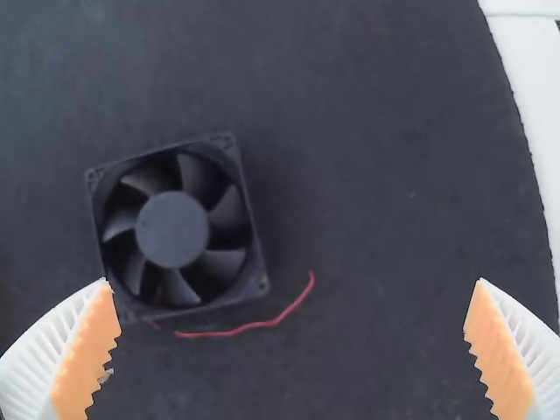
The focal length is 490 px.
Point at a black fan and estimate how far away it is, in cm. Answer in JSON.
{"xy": [173, 220], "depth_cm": 26.3}
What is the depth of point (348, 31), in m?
0.307
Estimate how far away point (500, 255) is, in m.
0.291
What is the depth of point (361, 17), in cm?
30.8
